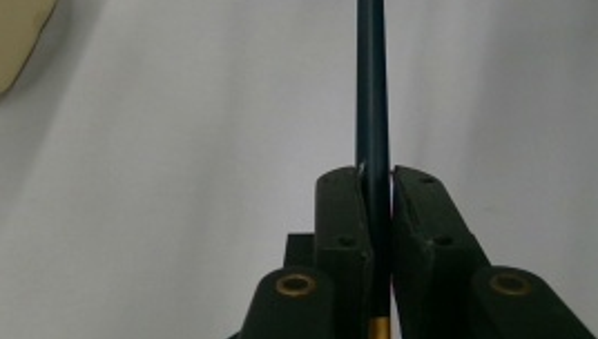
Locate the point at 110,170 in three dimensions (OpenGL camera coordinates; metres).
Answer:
(-0.082, -0.001, -0.217)

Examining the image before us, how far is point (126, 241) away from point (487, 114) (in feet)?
0.539

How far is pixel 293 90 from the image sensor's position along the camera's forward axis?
0.720 ft

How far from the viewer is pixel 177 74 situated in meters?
0.227

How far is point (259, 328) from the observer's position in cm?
6.2

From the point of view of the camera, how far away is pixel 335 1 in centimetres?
23.0

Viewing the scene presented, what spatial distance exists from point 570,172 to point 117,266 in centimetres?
19.4

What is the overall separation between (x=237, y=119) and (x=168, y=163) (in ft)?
0.118

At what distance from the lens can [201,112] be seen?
221 millimetres

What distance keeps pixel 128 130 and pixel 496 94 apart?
165 millimetres

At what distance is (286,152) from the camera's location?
21.2cm

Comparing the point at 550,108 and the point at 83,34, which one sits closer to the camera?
the point at 550,108

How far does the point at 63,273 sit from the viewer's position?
206 millimetres

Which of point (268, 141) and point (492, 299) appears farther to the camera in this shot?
point (268, 141)

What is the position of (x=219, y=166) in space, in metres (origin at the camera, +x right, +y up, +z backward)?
(-0.034, 0.001, -0.213)

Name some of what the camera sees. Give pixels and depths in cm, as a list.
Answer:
- thin dark pen [371,47]: 9.4 cm

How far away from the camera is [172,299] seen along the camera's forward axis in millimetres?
199
